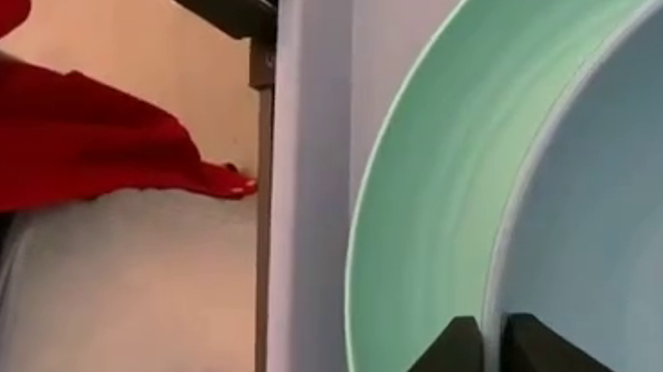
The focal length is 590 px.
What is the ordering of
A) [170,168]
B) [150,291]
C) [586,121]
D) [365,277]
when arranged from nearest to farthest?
1. [586,121]
2. [365,277]
3. [150,291]
4. [170,168]

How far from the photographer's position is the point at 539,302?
0.120 metres

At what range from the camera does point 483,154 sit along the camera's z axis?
0.643ft

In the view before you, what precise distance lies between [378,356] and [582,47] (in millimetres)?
121

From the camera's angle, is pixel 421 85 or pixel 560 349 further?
pixel 421 85

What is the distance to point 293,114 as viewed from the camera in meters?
0.208

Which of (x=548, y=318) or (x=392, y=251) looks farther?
(x=392, y=251)

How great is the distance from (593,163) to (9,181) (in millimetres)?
485

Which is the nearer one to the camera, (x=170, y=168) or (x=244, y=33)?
(x=244, y=33)

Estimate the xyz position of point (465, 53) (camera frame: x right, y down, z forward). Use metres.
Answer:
(0.044, -0.043, 0.192)

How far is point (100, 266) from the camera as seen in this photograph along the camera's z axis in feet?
1.789

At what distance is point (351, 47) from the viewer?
0.230 m

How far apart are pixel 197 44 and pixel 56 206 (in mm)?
890

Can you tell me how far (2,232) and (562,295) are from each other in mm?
562

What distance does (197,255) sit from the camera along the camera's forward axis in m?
0.536

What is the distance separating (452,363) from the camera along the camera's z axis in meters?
0.079

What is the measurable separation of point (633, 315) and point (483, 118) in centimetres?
8.9

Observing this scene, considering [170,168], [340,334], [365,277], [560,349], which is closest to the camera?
[560,349]

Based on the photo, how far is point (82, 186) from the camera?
54.7 cm

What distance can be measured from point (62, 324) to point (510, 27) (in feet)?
1.599

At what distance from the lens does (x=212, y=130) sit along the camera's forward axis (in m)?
1.274

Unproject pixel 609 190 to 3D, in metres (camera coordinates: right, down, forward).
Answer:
(0.061, 0.001, 0.121)

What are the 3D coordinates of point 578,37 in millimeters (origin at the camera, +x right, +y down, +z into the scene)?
(82, -50, 188)
